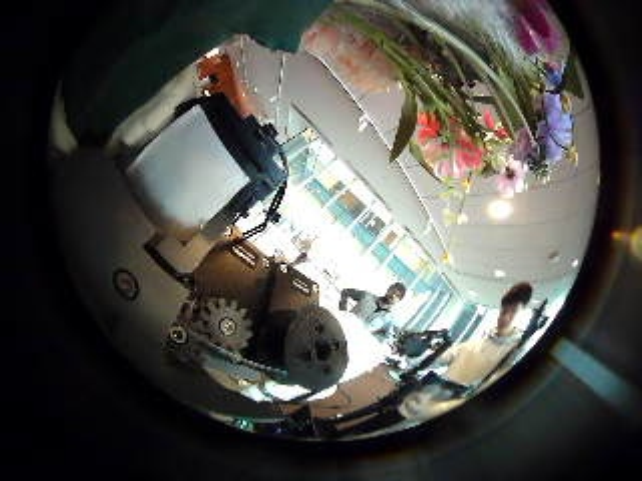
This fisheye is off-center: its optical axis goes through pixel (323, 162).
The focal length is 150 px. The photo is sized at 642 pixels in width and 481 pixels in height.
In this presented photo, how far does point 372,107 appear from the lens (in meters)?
1.806

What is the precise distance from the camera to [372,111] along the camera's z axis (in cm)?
184.2

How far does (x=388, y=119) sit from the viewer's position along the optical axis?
5.632ft

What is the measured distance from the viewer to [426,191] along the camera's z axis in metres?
1.830

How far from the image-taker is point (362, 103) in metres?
1.888

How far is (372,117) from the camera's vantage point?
1.895m
